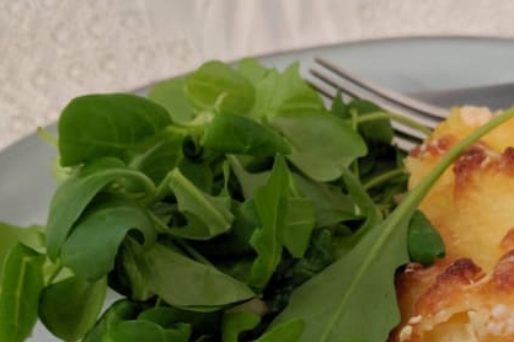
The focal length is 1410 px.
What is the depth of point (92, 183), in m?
0.35
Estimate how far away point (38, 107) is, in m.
0.60
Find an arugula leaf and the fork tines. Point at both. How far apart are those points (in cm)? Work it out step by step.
Arugula leaf: at (371, 267), depth ≈ 36.2 cm
Fork tines: at (376, 95), depth ≈ 45.9 cm
Gap across the image ≈ 5.5 cm
Depth gap = 45.9 - 36.2 = 9.7 cm
Straight-line distance = √(gap across the image² + depth gap²) = √(5.5² + 9.7²) = 11.2 cm
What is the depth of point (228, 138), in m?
0.37
